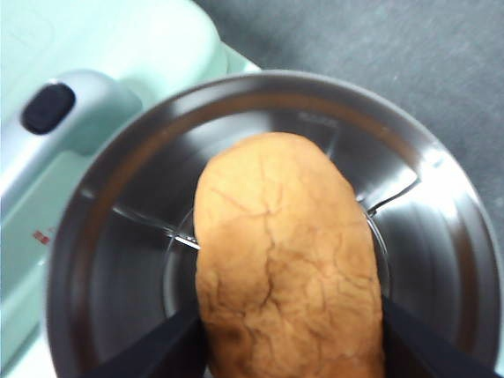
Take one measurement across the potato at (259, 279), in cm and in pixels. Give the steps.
True size ≈ 4.5 cm
Opposite edges: (195, 282), (377, 275)
Size in pixels = √((377 − 195)² + (282 − 275)²) = 182 px
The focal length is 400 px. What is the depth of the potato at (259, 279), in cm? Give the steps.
Distance from the camera = focal length × true size ÷ size in pixels = 400 × 4.5 ÷ 182 = 9.9 cm
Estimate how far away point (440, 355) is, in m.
0.084
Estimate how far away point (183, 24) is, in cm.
19.5
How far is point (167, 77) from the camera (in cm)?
19.0
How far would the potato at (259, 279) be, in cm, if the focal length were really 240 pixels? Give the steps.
Distance from the camera = focal length × true size ÷ size in pixels = 240 × 4.5 ÷ 182 = 5.9 cm
